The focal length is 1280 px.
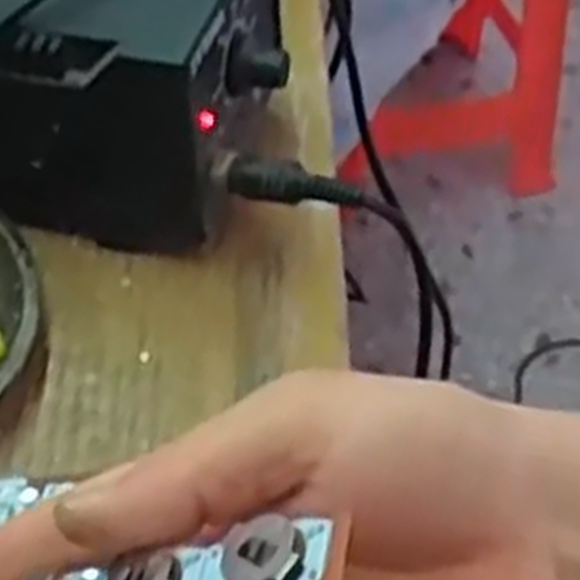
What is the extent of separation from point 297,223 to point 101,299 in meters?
0.079

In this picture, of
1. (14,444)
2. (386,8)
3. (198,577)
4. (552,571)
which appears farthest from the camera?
(386,8)

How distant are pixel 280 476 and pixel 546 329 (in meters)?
1.321

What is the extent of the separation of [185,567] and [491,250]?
54.05 inches

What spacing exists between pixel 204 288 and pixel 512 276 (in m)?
1.168

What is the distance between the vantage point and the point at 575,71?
1896 mm

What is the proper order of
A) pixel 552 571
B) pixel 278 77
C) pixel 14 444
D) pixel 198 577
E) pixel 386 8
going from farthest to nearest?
1. pixel 386 8
2. pixel 278 77
3. pixel 14 444
4. pixel 552 571
5. pixel 198 577

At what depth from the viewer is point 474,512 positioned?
288 millimetres

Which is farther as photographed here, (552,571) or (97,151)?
(97,151)

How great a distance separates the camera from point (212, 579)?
10.33 inches

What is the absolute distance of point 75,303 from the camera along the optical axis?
1.505ft

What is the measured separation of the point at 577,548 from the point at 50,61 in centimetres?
23.7

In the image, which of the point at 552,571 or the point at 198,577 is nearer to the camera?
the point at 198,577

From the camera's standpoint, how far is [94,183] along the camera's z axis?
455 mm

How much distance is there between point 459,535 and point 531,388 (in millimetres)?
1206

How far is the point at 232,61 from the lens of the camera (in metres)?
0.474

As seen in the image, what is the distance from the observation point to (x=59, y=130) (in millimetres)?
442

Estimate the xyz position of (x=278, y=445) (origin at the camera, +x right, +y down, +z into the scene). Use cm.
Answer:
(-0.3, 3.3, 27.9)

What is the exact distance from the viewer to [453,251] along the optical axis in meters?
1.599

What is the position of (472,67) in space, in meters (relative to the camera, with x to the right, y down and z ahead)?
(0.273, -0.333, 1.902)

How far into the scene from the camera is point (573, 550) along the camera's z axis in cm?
29.6

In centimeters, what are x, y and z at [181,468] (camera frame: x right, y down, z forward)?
(-2.3, 3.8, 27.6)

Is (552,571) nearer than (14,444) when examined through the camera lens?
Yes
